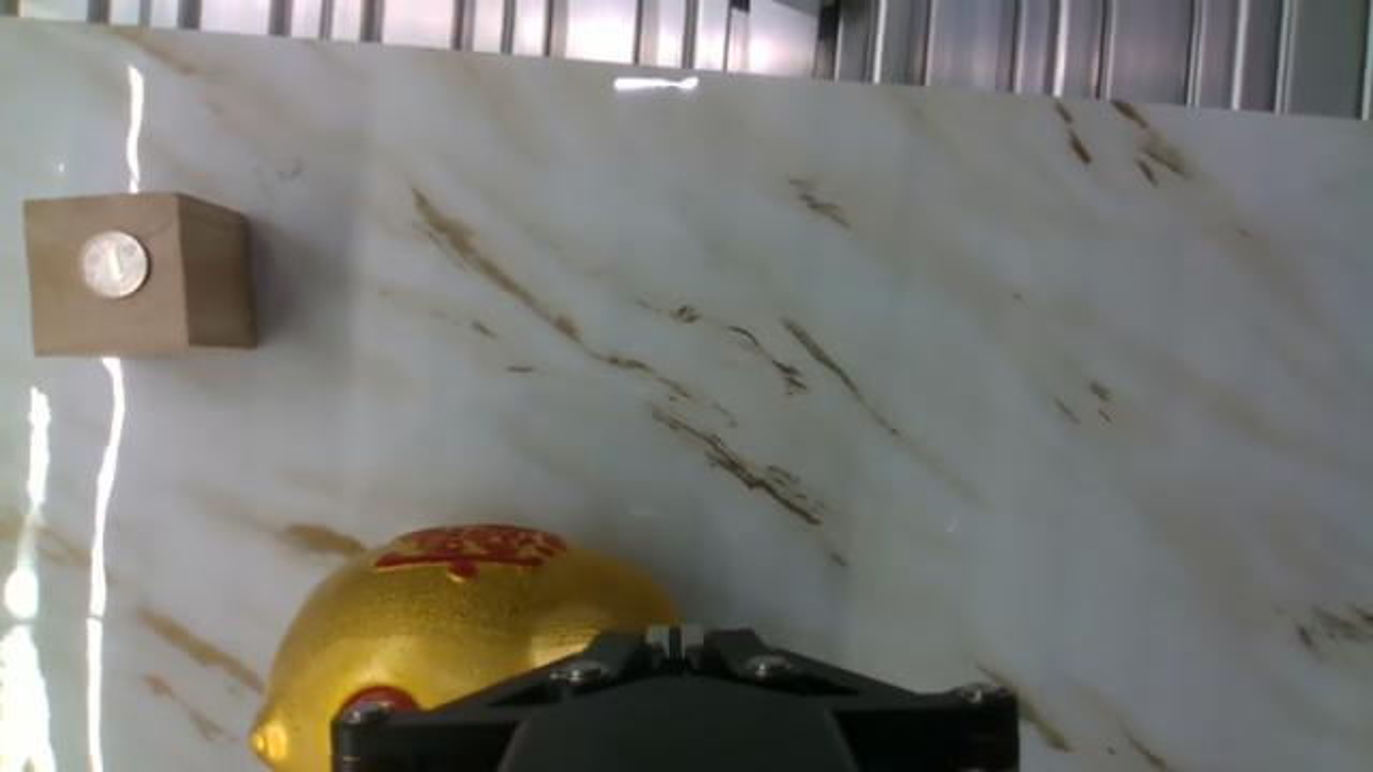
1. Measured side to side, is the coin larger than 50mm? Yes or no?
No.
